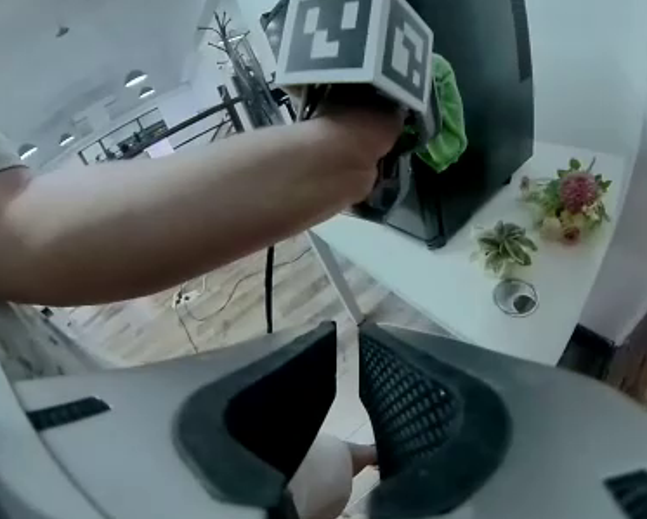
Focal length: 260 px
Taking 800 mm as the threshold, is point 495,141 beyond it from the camera?
Answer: No.
Okay, point 294,278 versus point 349,294: which one's closer to the camera?
Answer: Point 349,294 is closer to the camera.
Give me the depth of point 273,0. Answer in mm. A rough figure will do.
Answer: Roughly 1122 mm.
Would point 141,334 be more than 1000 mm from the camera in this shot?
Answer: Yes.
